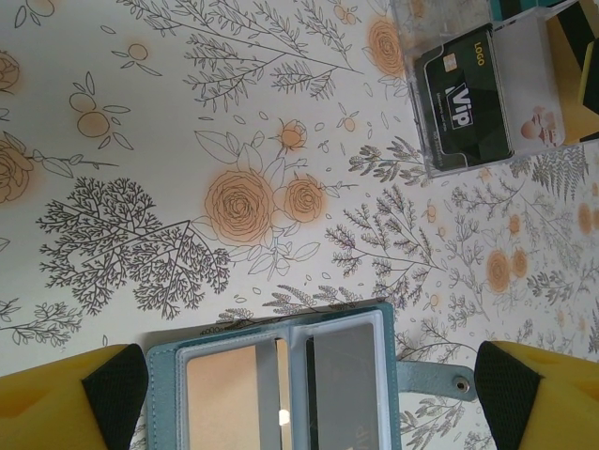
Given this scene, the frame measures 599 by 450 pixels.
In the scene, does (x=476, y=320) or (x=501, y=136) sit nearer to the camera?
(x=501, y=136)

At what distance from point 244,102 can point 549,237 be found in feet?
1.218

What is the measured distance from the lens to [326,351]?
209mm

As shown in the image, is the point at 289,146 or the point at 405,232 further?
the point at 405,232

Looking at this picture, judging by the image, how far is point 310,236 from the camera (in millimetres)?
222

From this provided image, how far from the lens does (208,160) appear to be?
0.624 ft

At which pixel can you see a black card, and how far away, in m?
(464,108), 0.266 m

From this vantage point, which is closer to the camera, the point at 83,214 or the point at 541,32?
the point at 83,214

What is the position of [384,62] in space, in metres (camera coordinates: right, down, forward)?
(0.063, -0.120, 0.269)

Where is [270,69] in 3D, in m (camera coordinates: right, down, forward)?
(-0.017, -0.091, 0.214)

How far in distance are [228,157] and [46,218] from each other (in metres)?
0.087

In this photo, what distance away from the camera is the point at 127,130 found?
0.169 meters

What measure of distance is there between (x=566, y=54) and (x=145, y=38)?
10.32 inches

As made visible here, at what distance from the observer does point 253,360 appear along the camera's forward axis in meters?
0.185

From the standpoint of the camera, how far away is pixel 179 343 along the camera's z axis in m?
0.170

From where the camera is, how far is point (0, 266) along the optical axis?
14.1 cm

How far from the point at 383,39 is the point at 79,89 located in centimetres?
20.8

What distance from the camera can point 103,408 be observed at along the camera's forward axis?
77 millimetres
